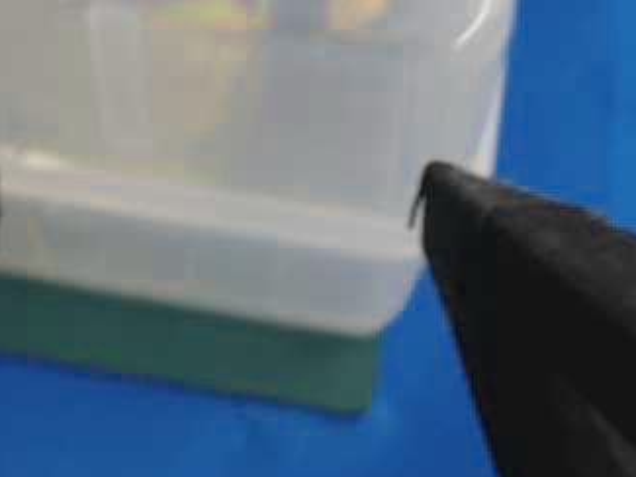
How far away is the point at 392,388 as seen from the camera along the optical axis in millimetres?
331

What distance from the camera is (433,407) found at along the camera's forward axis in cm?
33.0

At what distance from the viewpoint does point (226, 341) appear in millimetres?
332

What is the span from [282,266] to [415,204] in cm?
4.2

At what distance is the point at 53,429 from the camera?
31.9cm

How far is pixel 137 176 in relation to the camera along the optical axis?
10.59 inches

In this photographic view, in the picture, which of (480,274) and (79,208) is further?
(79,208)

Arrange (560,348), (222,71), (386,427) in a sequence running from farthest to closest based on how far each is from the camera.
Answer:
(386,427), (222,71), (560,348)

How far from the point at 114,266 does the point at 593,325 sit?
219 millimetres

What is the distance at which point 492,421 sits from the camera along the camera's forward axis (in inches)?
5.62

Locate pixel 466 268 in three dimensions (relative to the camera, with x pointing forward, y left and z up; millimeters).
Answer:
(149, -17, -3)

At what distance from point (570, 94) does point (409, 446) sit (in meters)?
0.121

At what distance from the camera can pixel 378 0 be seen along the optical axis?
0.718ft

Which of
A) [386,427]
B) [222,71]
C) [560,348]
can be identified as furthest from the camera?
[386,427]

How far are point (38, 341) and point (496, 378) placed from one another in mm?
208

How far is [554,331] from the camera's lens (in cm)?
12.1

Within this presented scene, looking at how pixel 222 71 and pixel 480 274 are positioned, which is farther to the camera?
pixel 222 71

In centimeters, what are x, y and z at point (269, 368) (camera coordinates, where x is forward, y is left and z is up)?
(32.9, 1.3, -3.4)

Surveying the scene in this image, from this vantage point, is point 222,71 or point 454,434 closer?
point 222,71

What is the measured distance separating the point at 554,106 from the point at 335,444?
12.4 centimetres

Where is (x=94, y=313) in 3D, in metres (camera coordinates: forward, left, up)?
(0.333, 0.060, -0.020)

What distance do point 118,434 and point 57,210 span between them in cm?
7.2

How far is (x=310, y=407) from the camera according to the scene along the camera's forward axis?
326 mm
